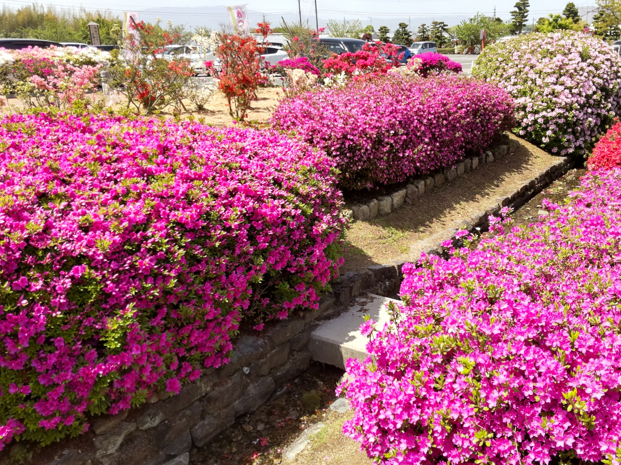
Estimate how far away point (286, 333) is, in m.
3.939
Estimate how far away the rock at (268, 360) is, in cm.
386.5
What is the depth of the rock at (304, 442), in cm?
327.7
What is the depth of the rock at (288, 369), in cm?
406.6
